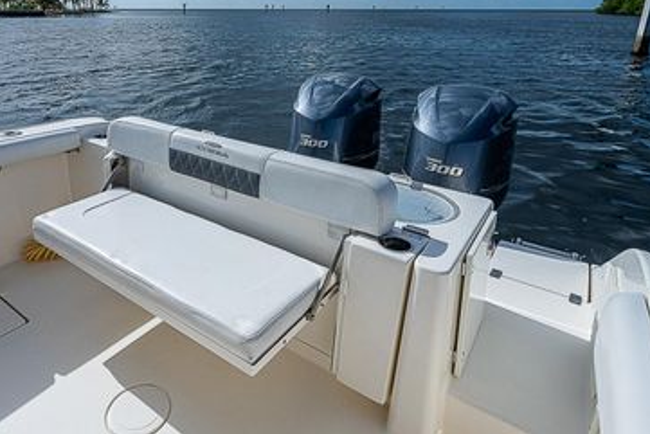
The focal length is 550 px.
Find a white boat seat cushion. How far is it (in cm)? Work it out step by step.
Position in the image: (186, 269)
Opposite edges: (42, 215), (301, 316)
Span in the image = √((301 - 42)² + (316 - 215)²) = 278 px
Real span ≈ 97.7 cm
Depth = focal length × real span / span in the image = 550 × 97.7 / 278 = 193.3 cm
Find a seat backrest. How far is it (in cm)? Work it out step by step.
Position in the image: (263, 175)
Opposite edges: (108, 132), (393, 211)
Span in the image = √((393 - 108)² + (211 - 132)²) = 296 px
Real span ≈ 107.7 cm
Depth = focal length × real span / span in the image = 550 × 107.7 / 296 = 200.1 cm
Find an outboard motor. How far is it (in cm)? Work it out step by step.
Position in the image: (463, 139)
Opposite edges: (433, 87), (499, 204)
Span in the image = √((499 - 433)² + (204 - 87)²) = 134 px
Real span ≈ 74.2 cm
Depth = focal length × real span / span in the image = 550 × 74.2 / 134 = 304.6 cm
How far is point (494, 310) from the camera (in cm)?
222.4
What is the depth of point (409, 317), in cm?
174.0
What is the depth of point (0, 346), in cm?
233.2
